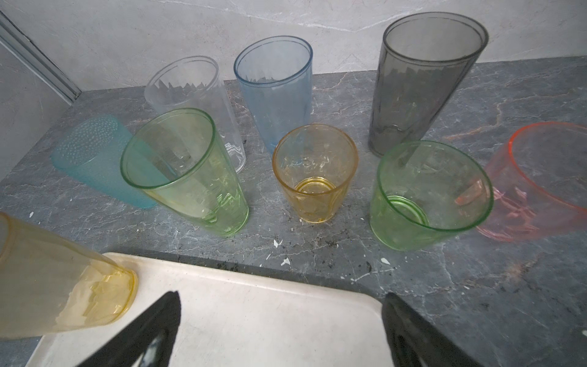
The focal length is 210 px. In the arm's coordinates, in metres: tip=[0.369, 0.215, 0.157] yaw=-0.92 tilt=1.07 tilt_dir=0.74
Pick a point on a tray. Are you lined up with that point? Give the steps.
Tray: at (255, 320)
Where the gripper would land if lowered vertically: (305, 319)
Error right in the image ≈ -0.052 m
Error up in the image ≈ -0.001 m
Image right, in the arm's axes = (cos(yaw), sin(yaw)) = (cos(-0.92), sin(-0.92)) = (0.606, -0.796)
Image up, in the arm's axes = (-sin(yaw), cos(yaw)) = (0.796, 0.606)
Move = error right × image right + error up × image up = -0.052 × (0.606, -0.796) + (-0.001) × (0.796, 0.606) = (-0.032, 0.041) m
New position = tip + move = (0.369, 0.215) + (-0.032, 0.041) = (0.337, 0.256) m
Length of the move = √((-0.032)² + 0.041²) = 0.052 m
Lined up (within 0.02 m)? 0.052 ≥ 0.02, so no
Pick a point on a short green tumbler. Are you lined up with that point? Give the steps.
Short green tumbler: at (176, 142)
Where the gripper would land if lowered vertically: (305, 319)
Error right in the image ≈ -0.113 m
Error up in the image ≈ 0.137 m
Image right, in the arm's axes = (cos(yaw), sin(yaw)) = (cos(-0.92), sin(-0.92)) = (0.606, -0.796)
Image up, in the arm's axes = (-sin(yaw), cos(yaw)) = (0.796, 0.606)
Move = error right × image right + error up × image up = -0.113 × (0.606, -0.796) + 0.137 × (0.796, 0.606) = (0.041, 0.173) m
New position = tip + move = (0.369, 0.215) + (0.041, 0.173) = (0.410, 0.388) m
Length of the move = √(0.041² + 0.173²) = 0.178 m
Lined up (within 0.02 m)? 0.178 ≥ 0.02, so no
